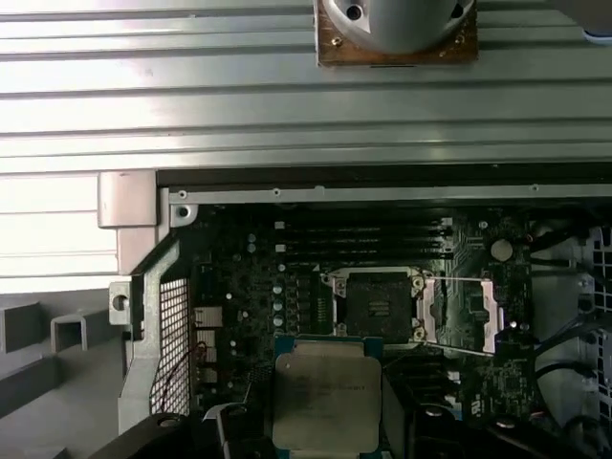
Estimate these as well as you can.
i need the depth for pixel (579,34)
I'd say 14.9in.
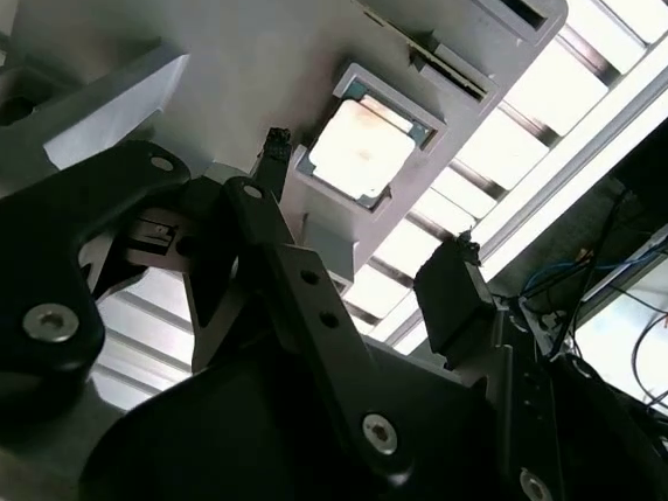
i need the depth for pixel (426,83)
I'd say 8.8in.
